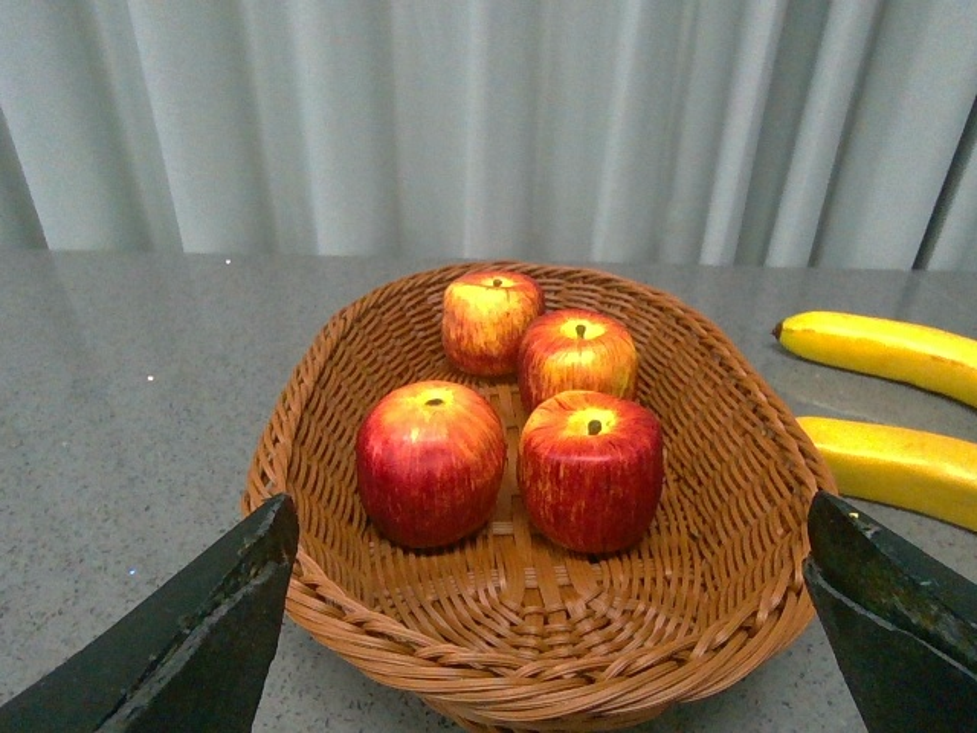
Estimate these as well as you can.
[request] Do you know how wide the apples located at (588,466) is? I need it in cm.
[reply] approximately 6.2 cm
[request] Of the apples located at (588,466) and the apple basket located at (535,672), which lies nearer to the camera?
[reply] the apple basket
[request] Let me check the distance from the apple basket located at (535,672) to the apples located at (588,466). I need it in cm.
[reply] approximately 9.5 cm
